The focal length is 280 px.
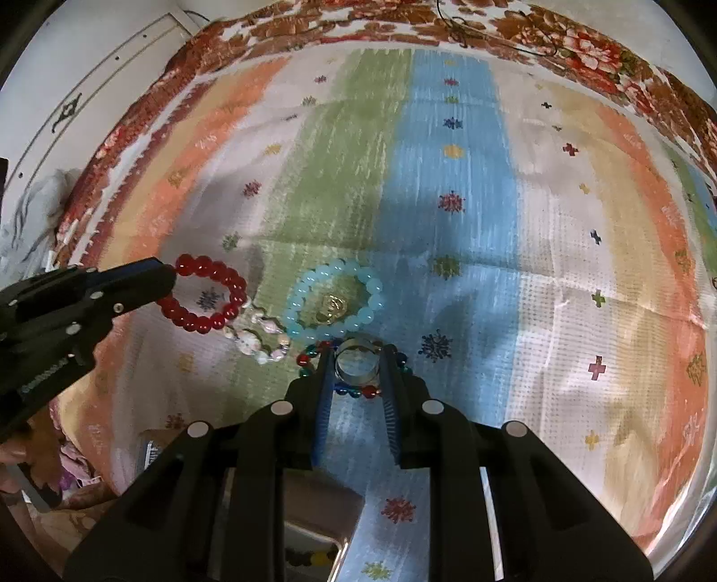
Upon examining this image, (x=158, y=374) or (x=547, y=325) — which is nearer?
(x=547, y=325)

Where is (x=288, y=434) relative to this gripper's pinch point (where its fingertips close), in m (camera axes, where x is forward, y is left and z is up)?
(-0.058, 0.022, -0.006)

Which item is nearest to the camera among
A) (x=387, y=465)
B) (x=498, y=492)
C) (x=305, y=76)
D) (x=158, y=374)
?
(x=498, y=492)

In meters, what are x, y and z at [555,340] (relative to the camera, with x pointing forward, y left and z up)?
(0.164, -0.146, -0.038)

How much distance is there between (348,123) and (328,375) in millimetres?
272

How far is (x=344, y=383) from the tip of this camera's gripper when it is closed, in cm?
5.7

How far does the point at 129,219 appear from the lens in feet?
0.930

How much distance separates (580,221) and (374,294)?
8.06 inches

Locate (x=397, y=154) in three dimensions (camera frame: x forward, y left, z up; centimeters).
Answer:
(23.9, -3.7, 13.0)

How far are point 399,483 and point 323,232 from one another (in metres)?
0.198

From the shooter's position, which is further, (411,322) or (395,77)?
(395,77)

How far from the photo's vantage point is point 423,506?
0.137 metres

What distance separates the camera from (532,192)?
0.203 meters

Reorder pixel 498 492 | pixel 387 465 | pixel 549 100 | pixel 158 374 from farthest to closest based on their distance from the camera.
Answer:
pixel 549 100 → pixel 158 374 → pixel 387 465 → pixel 498 492

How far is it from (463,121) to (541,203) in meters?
0.128

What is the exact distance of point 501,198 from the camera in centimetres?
20.6

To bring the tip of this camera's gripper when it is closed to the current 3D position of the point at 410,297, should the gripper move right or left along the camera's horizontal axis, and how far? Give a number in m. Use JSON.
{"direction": "right", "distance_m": 0.035}

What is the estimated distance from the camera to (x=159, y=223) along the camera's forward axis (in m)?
0.262

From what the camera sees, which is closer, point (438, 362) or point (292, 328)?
point (438, 362)

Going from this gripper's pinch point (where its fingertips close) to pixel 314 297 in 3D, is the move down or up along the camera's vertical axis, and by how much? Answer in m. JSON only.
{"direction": "up", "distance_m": 0.031}

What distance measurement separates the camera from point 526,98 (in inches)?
10.17

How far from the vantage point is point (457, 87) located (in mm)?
275

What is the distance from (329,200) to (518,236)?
16.4 cm

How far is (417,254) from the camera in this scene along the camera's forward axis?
202 millimetres

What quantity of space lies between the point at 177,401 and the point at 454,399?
0.222 m

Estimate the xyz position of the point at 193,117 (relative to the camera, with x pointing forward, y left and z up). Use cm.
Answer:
(34.8, 29.1, 30.4)

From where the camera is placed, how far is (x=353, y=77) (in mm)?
308
